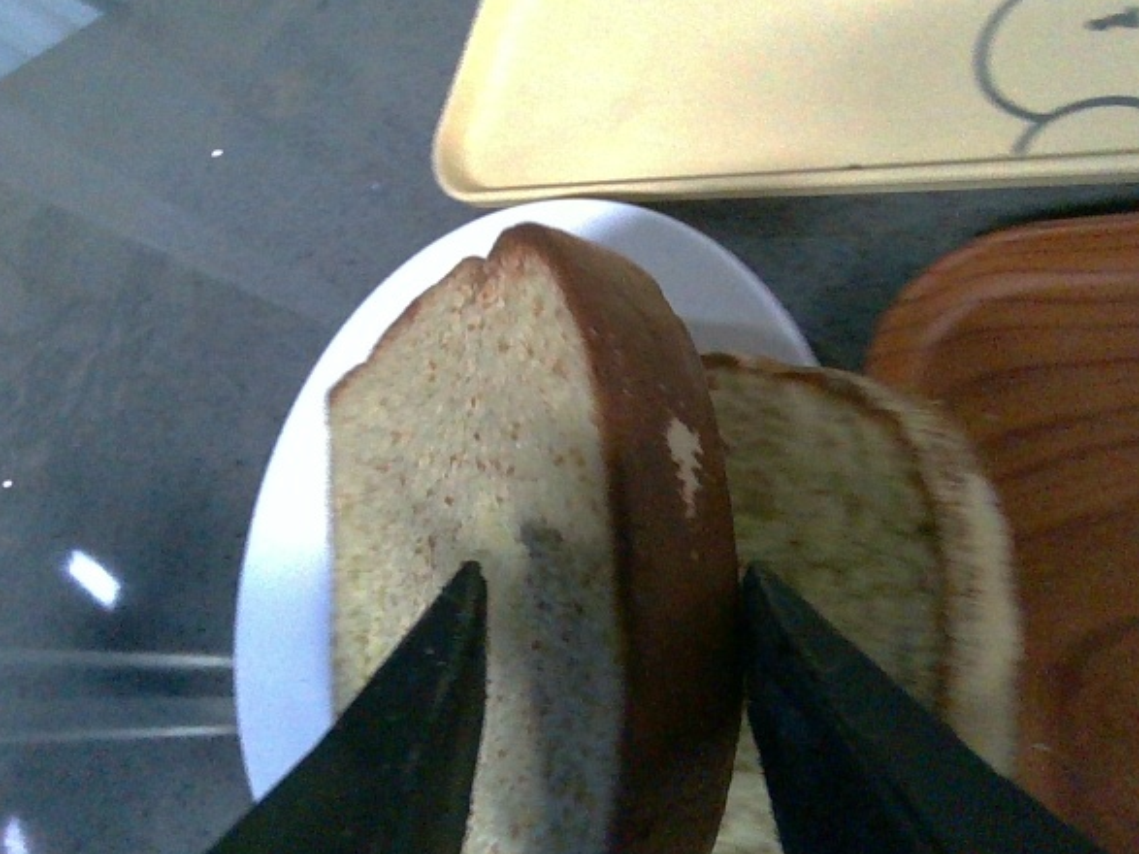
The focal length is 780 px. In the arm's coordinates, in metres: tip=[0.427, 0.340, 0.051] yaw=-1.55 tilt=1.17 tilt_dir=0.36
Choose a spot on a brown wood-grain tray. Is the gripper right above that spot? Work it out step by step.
Brown wood-grain tray: at (1033, 332)
Where the gripper would land: (608, 584)
Gap right in the image ≈ 0.054 m
Gap up in the image ≈ 0.062 m
Image right, in the arm's axes = (cos(yaw), sin(yaw)) = (cos(-1.55), sin(-1.55)) = (0.021, -1.000)
Image up, in the arm's axes = (-sin(yaw), cos(yaw)) = (1.000, 0.021)
Move = gap right × image right + gap up × image up = 0.054 × (0.021, -1.000) + 0.062 × (1.000, 0.021) = (0.063, -0.053) m
Target = tip + move = (0.427, 0.340) + (0.063, -0.053) = (0.490, 0.287) m
Length of the move = √(0.063² + (-0.053)²) = 0.082 m
Lined up (within 0.02 m)? 0.082 ≥ 0.02, so no
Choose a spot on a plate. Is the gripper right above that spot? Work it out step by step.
Plate: at (282, 674)
Where the gripper would land: (608, 584)
Gap right in the image ≈ -0.171 m
Gap up in the image ≈ 0.020 m (as if seen from straight overhead; perspective puts the point's pixel below the landing spot)
Image right, in the arm's axes = (cos(yaw), sin(yaw)) = (cos(-1.55), sin(-1.55)) = (0.021, -1.000)
Image up, in the arm's axes = (-sin(yaw), cos(yaw)) = (1.000, 0.021)
Move = gap right × image right + gap up × image up = -0.171 × (0.021, -1.000) + 0.020 × (1.000, 0.021) = (0.016, 0.171) m
Target = tip + move = (0.427, 0.340) + (0.016, 0.171) = (0.443, 0.511) m
Length of the move = √(0.016² + 0.171²) = 0.172 m
Lined up (within 0.02 m)? 0.172 ≥ 0.02, so no
